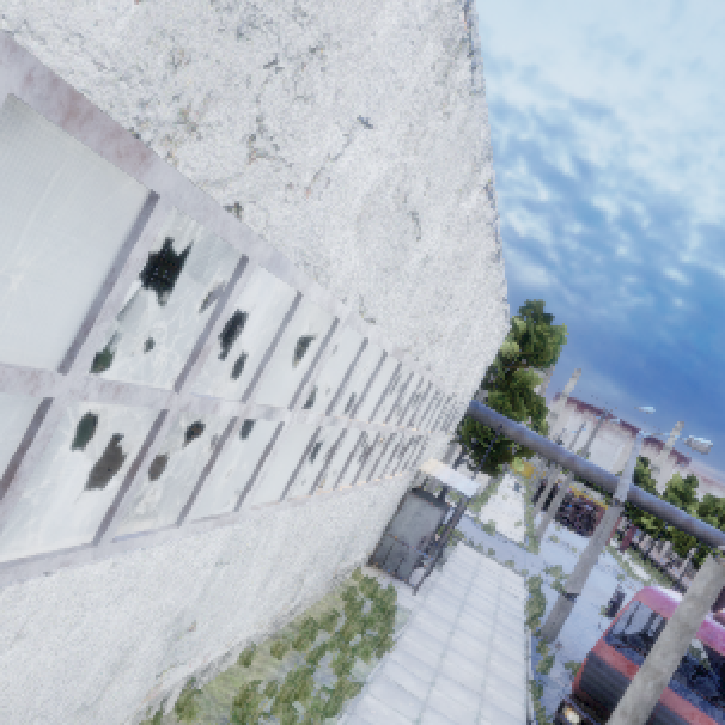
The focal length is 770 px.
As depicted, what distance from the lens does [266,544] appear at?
9.39 meters

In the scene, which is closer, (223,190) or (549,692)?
(223,190)

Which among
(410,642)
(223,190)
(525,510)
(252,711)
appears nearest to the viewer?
(223,190)

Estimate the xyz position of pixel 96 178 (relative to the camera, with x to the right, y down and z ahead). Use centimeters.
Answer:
(-937, -646, 2812)

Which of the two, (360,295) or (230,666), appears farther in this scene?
(230,666)

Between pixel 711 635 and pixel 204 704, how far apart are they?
7896 millimetres

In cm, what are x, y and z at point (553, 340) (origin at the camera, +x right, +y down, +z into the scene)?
(754, -77, 2967)

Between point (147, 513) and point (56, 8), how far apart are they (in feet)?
44.3

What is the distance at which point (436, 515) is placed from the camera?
20.3 metres

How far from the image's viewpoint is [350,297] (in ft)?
25.1

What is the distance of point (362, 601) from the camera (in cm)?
1634

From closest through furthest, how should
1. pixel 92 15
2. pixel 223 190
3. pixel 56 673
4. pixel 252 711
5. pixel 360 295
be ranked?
pixel 92 15 → pixel 223 190 → pixel 56 673 → pixel 360 295 → pixel 252 711

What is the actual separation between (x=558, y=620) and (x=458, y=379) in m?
8.74

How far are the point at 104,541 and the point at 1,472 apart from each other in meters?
1.47

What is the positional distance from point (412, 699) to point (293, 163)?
1077 centimetres

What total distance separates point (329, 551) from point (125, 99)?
37.5ft

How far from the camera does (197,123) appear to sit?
394 centimetres

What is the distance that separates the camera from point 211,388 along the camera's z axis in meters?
24.0

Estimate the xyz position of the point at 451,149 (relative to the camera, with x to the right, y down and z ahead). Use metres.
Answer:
(0.97, -2.26, 8.32)

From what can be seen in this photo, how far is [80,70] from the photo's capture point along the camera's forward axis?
3.09 meters

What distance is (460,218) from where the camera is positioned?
10371 millimetres

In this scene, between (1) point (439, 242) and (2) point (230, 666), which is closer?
(1) point (439, 242)

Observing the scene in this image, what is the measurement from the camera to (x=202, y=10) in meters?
3.57
